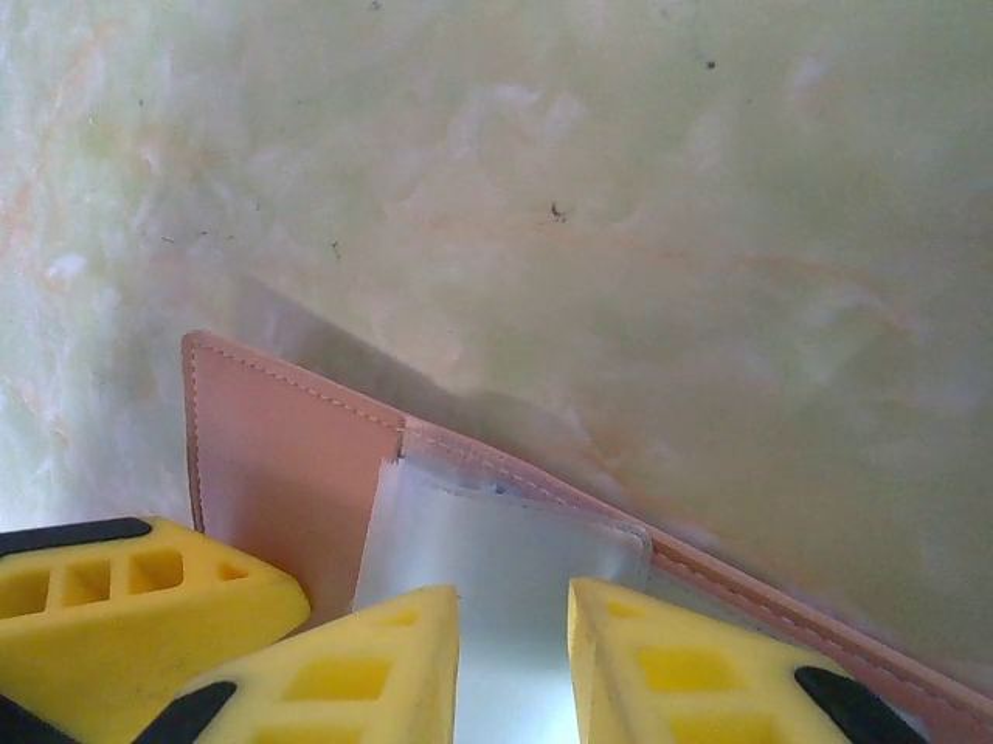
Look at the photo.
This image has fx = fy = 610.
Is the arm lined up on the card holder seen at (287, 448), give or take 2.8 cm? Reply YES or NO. NO
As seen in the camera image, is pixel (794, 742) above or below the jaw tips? below
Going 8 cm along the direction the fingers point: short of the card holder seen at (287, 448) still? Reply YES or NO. NO
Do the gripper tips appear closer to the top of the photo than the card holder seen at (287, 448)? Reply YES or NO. NO
